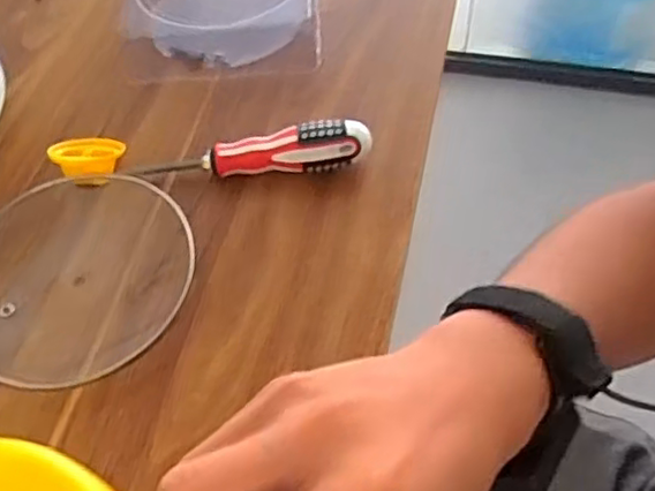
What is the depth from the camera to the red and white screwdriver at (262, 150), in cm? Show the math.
Edge pixels: (126, 169), (371, 139)
Actual size parallel to the image plane ~ 17.9 cm
Size in the image = sqrt((371 - 126)**2 + (169 - 139)**2) = 247 px
Focal length ~ 720 px
Distance = focal length * actual size / size in the image = 720 * 17.9 / 247 = 52.2 cm
